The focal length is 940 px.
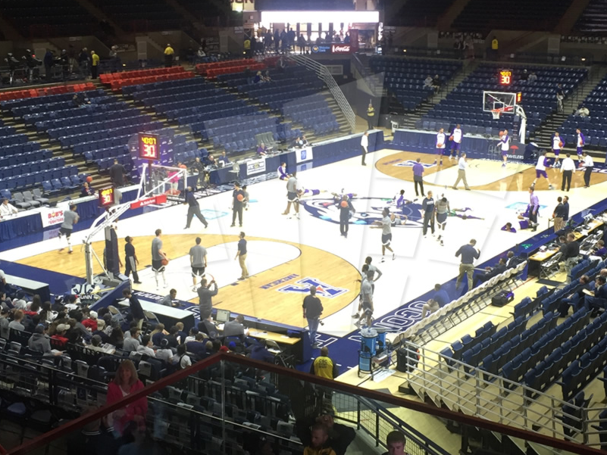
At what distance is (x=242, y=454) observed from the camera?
527 centimetres

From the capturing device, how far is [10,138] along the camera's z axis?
92.1ft

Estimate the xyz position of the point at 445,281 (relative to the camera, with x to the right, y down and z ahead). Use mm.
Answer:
(3103, 1174, 20456)

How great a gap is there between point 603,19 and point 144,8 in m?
20.2

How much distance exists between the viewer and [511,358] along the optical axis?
13.4 metres

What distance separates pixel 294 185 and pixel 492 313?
9048mm

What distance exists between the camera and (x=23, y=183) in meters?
26.2

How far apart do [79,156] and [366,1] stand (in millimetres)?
21712

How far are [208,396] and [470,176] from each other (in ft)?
90.7

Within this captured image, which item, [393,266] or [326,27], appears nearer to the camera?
[393,266]

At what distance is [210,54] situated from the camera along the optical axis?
39.6m

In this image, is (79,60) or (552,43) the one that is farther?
(552,43)

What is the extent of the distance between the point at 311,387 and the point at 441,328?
457 inches

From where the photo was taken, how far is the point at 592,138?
3519 centimetres

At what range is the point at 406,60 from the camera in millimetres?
43164

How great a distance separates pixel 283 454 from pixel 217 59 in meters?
34.9

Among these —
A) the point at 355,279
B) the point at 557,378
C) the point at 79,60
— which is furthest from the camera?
the point at 79,60

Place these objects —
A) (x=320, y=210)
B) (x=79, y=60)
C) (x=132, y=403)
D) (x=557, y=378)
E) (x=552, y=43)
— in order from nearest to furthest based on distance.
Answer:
1. (x=132, y=403)
2. (x=557, y=378)
3. (x=320, y=210)
4. (x=79, y=60)
5. (x=552, y=43)

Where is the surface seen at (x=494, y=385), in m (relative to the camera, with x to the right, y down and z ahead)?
(2.59, 2.14, 12.69)

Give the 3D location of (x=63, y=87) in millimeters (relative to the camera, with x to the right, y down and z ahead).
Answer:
(-8191, -4792, 32129)

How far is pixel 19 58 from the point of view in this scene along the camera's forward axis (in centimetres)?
3409

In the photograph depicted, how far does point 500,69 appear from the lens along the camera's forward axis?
41.0 meters

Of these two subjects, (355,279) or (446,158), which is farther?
(446,158)
